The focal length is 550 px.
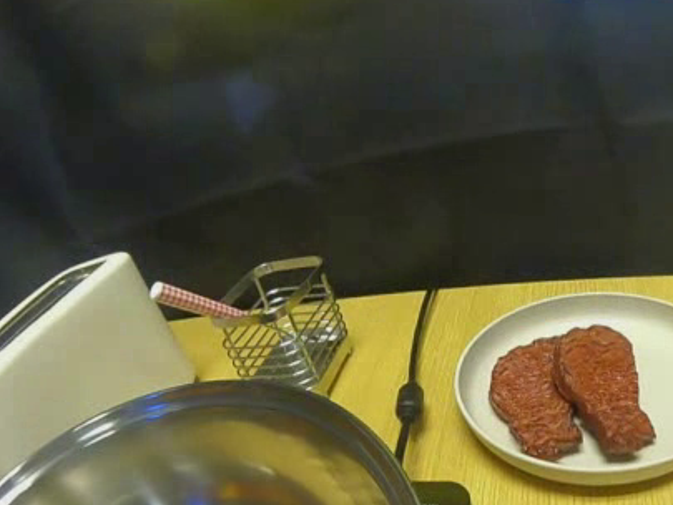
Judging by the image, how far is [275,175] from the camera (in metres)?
0.61

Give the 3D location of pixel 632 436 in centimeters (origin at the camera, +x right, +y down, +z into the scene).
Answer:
(18.1, 12.4, 27.2)

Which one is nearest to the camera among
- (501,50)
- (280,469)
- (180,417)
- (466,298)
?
(280,469)

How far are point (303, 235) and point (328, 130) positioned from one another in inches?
5.61

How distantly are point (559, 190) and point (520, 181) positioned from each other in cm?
4.0

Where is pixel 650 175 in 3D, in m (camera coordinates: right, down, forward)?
(0.299, -0.106, 0.468)

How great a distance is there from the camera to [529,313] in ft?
1.40

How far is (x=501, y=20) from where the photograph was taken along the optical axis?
0.47 meters

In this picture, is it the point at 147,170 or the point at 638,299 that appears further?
the point at 147,170

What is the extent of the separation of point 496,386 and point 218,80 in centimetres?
48.1

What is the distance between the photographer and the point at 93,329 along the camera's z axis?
0.41m

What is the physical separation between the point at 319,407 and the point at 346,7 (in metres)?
0.47

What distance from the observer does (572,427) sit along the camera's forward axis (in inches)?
11.84

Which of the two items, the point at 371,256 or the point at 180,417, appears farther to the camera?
the point at 371,256

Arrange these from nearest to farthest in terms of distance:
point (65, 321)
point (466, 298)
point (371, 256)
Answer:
1. point (65, 321)
2. point (466, 298)
3. point (371, 256)

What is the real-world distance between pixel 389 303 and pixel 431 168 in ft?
0.56

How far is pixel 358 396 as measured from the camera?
0.42 meters

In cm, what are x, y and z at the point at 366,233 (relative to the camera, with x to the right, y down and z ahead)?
(3.3, -2.4, 60.7)

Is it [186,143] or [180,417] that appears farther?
[186,143]

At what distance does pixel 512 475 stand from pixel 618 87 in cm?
41.6

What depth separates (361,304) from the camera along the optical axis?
23.67 inches

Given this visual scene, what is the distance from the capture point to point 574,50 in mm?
454

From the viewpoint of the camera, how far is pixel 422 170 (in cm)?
55.5
